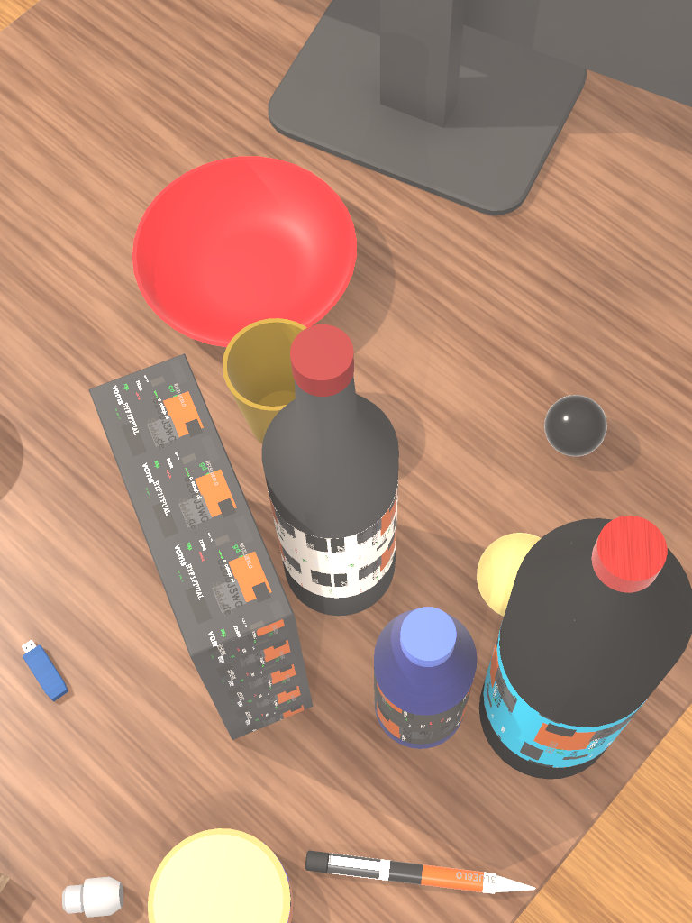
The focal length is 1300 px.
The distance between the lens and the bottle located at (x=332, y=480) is 69cm.
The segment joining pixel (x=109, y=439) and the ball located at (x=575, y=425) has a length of 34cm.
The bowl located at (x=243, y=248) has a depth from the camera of 99cm.
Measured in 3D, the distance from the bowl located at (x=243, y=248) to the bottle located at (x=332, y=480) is 35cm.
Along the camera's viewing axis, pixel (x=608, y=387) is 94cm out.
